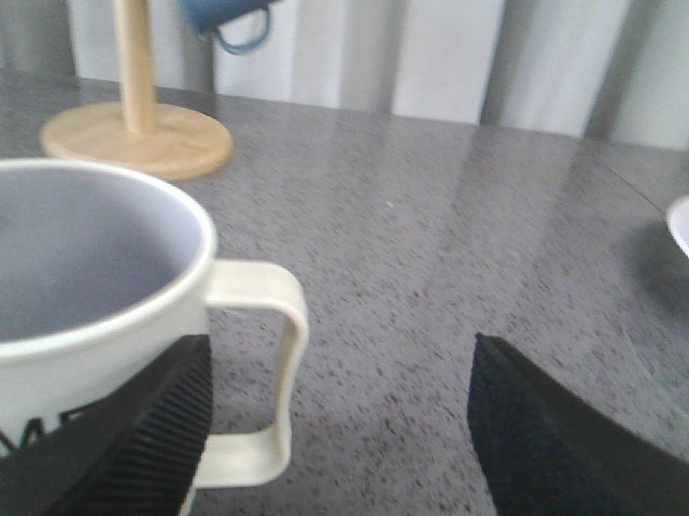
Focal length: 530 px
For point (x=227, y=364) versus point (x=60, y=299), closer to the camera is point (x=60, y=299).
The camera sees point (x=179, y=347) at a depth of 11.0 centimetres.
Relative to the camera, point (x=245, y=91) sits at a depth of 54.4 centimetres.
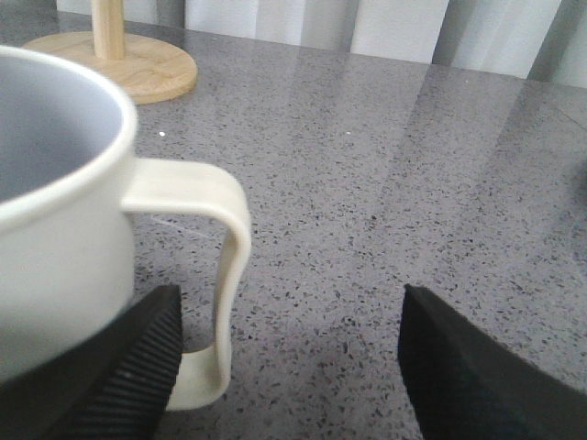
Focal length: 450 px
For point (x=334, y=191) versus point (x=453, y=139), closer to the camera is point (x=334, y=191).
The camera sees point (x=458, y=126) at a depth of 37.9 centimetres.
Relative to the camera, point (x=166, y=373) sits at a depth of 9.3 centimetres.
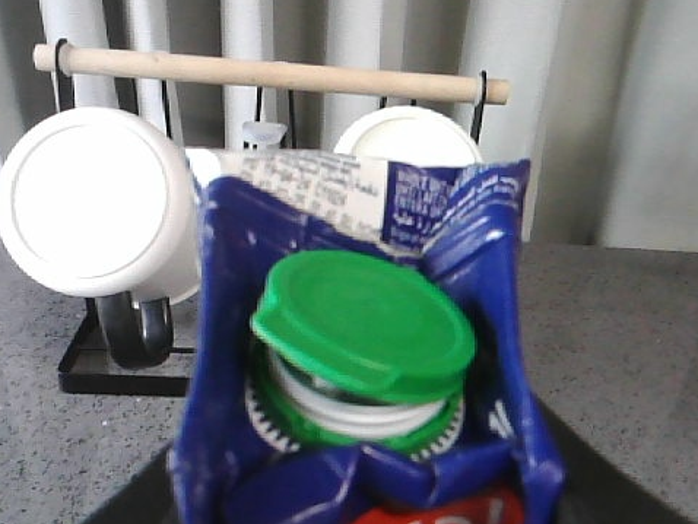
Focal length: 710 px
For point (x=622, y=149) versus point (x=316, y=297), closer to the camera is point (x=316, y=297).
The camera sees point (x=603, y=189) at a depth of 59.9 centimetres.
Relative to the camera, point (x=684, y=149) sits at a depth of 55.3 centimetres.
